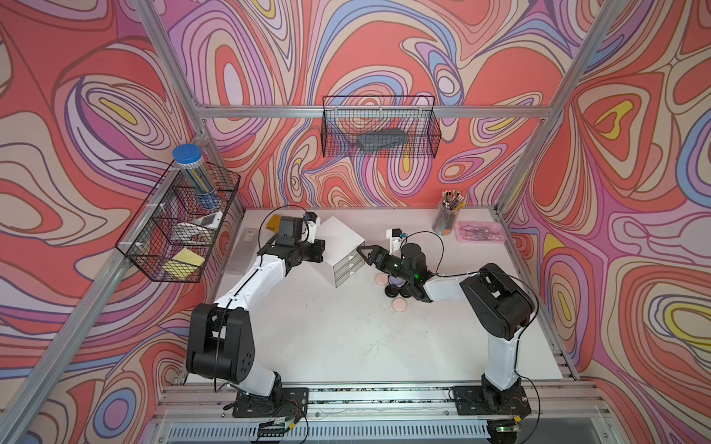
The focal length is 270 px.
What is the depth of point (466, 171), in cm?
113.0
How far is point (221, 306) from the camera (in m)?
0.466
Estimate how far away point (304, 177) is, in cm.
114.0
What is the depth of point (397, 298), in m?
0.946
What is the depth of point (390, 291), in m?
0.951
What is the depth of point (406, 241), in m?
0.867
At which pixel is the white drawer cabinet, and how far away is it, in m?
(340, 259), 0.886 m
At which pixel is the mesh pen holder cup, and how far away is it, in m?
(446, 219), 1.087 m
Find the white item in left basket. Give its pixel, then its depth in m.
(214, 219), 0.741 m
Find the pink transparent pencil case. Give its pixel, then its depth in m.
(468, 231), 1.133 m
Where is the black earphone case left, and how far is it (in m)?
(391, 291), 0.952 m
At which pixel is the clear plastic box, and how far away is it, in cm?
(248, 240), 108.3 cm
